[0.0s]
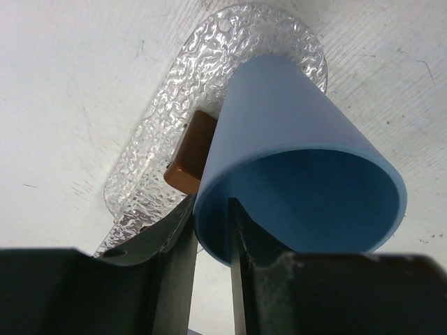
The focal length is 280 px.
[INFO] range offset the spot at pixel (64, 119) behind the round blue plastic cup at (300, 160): 3.0in
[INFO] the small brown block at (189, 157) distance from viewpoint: 7.2in
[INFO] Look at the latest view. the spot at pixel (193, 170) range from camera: 7.0in
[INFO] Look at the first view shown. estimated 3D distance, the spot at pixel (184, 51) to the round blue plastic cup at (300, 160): 4.7in
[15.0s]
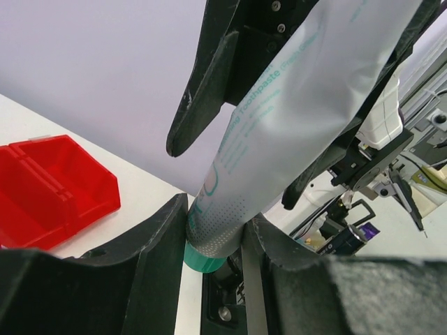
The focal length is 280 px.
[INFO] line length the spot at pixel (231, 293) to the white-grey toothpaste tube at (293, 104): 22.6in
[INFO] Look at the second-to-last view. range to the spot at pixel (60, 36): 8.3in
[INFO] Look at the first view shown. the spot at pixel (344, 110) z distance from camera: 8.7in
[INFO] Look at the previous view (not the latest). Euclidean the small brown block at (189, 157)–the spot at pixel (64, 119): 6.1in
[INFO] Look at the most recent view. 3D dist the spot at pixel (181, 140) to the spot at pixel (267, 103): 2.2in
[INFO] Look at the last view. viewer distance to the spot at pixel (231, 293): 23.1in
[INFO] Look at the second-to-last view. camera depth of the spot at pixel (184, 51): 8.1in
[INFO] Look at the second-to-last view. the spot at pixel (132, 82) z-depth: 9.0in
